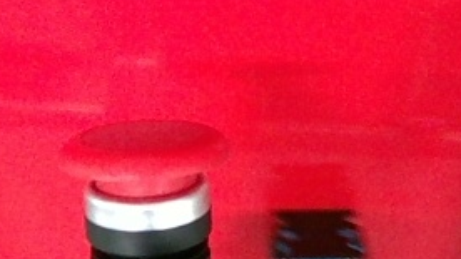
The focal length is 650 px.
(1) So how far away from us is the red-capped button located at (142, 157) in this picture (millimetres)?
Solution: 142 mm
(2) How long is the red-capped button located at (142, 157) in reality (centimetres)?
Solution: 4 cm
